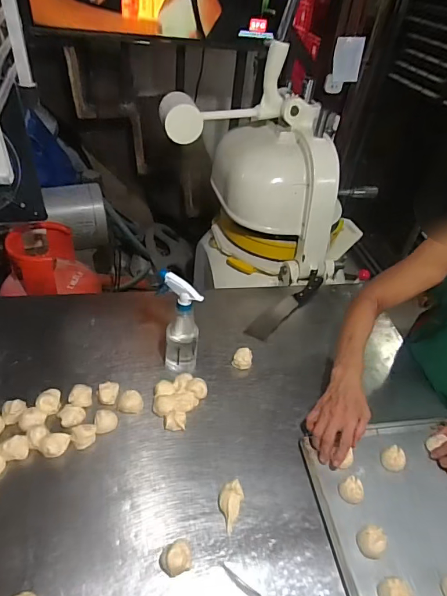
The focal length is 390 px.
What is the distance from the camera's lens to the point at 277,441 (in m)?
0.773

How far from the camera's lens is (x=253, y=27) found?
1115mm

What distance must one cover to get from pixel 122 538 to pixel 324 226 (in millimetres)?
841

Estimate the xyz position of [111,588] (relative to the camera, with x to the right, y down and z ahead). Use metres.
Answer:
(-0.166, 0.431, 0.583)

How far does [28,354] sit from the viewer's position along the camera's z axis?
0.860m

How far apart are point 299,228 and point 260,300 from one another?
0.226 meters

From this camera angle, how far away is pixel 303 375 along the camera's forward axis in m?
0.907

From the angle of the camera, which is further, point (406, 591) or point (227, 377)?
point (227, 377)

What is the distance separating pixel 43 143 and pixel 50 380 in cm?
92.6

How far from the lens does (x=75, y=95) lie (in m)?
1.205

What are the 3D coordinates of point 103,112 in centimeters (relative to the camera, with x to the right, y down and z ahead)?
(-40.4, -62.0, 131.8)

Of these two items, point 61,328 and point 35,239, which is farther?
point 35,239

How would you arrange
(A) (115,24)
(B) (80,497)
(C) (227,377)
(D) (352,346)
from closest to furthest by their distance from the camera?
(B) (80,497) < (D) (352,346) < (C) (227,377) < (A) (115,24)

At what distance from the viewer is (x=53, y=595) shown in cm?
56.4

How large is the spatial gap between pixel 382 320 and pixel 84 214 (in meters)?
1.062

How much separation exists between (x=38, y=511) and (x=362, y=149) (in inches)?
94.82

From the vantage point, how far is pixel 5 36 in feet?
2.627

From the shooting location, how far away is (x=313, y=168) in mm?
1000

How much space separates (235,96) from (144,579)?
4.509 ft

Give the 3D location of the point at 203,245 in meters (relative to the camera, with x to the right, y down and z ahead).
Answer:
(-0.072, -0.188, 1.406)

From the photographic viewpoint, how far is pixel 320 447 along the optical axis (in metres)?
0.723

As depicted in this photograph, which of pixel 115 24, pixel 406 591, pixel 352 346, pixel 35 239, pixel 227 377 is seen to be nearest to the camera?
pixel 406 591
